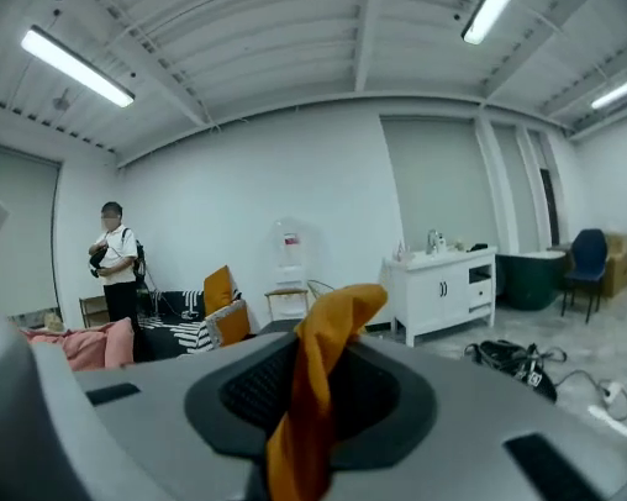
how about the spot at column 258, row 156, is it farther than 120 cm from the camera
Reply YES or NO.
YES
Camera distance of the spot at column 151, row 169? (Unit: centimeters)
206.2 cm
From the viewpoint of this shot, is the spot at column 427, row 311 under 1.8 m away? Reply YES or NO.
YES
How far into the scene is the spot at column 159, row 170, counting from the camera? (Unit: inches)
80.7 in
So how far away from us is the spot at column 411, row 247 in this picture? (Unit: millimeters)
1871 mm
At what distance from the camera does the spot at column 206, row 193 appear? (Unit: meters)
1.992 m
